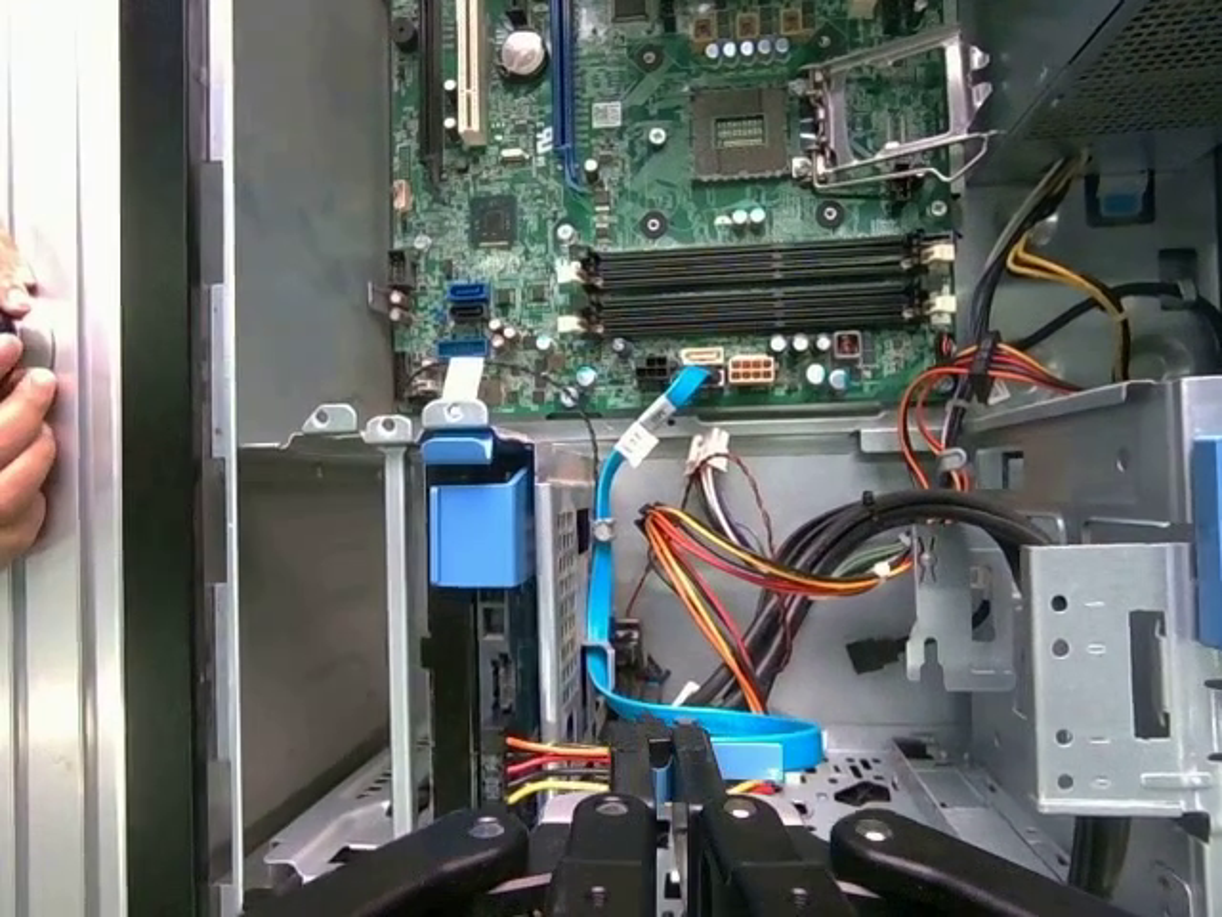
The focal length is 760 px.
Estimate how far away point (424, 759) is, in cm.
20.2
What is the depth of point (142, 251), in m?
0.189
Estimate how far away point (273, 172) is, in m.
0.260
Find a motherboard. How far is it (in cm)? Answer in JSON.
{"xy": [621, 211], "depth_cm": 33.5}
